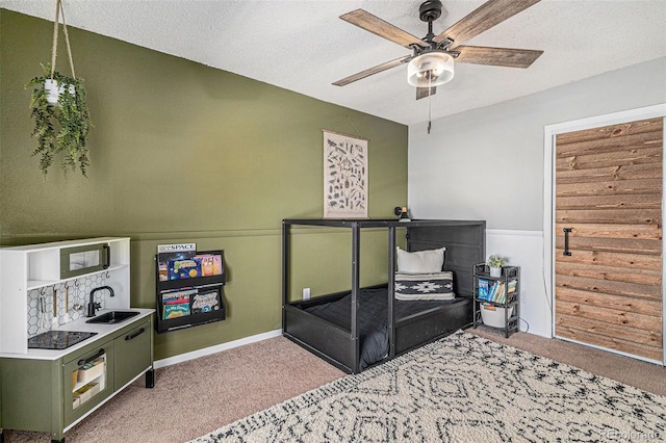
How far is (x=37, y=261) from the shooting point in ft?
5.66

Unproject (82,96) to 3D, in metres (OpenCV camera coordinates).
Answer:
(-1.41, -0.71, 1.82)

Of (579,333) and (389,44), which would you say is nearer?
(389,44)

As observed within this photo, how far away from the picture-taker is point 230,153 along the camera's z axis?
2801 millimetres

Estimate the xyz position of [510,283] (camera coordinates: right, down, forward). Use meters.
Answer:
(1.72, 0.60, 3.12)

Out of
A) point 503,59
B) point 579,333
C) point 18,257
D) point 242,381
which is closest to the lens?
point 18,257

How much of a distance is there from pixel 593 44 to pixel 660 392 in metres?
2.41

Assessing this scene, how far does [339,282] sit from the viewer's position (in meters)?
3.63

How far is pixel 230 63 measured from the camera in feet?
8.60

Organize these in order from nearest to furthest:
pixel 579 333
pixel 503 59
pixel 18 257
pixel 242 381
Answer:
pixel 18 257 → pixel 503 59 → pixel 242 381 → pixel 579 333

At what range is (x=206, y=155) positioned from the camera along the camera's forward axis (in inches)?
105

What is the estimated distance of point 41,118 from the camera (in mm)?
1764

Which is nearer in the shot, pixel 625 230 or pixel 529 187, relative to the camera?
pixel 625 230

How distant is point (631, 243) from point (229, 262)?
3.35 m

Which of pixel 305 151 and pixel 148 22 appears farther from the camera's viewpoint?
pixel 305 151

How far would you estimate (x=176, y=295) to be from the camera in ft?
8.20

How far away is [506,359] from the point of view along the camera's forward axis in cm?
257

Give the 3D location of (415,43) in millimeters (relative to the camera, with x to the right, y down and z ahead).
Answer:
(454, -980, 1773)

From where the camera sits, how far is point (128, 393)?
2.09m

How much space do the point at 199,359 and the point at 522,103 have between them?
3.82 meters

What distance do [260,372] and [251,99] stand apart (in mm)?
2296

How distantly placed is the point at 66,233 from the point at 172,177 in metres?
0.77

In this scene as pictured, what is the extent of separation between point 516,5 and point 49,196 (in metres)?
2.82
